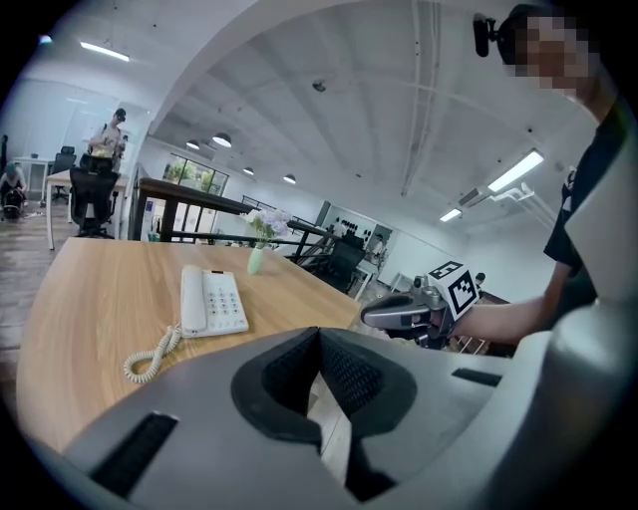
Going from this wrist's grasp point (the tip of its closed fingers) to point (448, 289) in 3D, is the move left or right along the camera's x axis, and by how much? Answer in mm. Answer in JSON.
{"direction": "right", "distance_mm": 183}

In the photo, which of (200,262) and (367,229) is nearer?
(200,262)

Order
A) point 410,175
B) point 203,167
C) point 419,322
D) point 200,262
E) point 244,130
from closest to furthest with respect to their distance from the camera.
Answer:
point 419,322, point 200,262, point 410,175, point 244,130, point 203,167

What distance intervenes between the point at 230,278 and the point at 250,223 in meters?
0.26

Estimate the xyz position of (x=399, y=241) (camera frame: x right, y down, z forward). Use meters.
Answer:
(2.875, -0.469, 4.945)

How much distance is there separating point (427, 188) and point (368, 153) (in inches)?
77.40

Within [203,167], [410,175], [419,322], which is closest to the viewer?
[419,322]

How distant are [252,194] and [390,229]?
6.16 metres

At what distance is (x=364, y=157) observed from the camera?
3820mm

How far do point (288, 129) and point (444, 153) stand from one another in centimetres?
407.1

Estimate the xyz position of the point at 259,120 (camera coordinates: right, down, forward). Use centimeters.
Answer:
(-168.4, -392.2, 334.9)

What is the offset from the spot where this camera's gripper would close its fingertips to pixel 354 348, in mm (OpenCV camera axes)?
(12, -2, -35)

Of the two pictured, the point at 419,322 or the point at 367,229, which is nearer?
the point at 419,322

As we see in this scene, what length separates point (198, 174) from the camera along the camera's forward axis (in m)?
4.90

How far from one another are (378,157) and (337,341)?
4.67 metres

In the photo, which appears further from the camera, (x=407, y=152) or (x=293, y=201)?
(x=293, y=201)

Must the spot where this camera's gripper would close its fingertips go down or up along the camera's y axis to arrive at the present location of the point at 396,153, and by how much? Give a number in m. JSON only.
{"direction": "up", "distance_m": 2.506}

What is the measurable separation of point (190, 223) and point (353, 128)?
613.9 centimetres

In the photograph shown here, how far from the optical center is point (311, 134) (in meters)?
3.65

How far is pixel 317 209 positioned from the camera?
5.89 meters

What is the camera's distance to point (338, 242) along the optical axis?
241.3 centimetres

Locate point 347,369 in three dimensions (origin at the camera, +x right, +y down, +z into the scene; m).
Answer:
(0.016, 0.063, 0.071)

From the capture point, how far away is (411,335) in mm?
228

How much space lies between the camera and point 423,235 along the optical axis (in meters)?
4.58

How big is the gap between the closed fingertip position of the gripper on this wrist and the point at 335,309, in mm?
628

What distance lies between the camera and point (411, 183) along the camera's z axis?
3.70 m

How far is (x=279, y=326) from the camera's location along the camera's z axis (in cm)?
43.9
